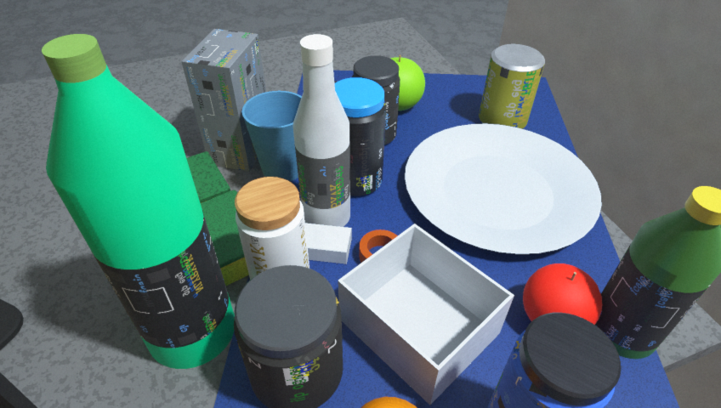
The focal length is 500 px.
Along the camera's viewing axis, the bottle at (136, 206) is 33.3 cm out.
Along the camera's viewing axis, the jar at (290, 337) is 37.7 cm out.
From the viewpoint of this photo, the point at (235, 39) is 62.3 cm away.
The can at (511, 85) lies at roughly 69.1 cm from the camera.
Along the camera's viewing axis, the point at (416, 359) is 42.9 cm out.
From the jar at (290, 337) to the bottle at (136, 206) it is 14.5 cm.
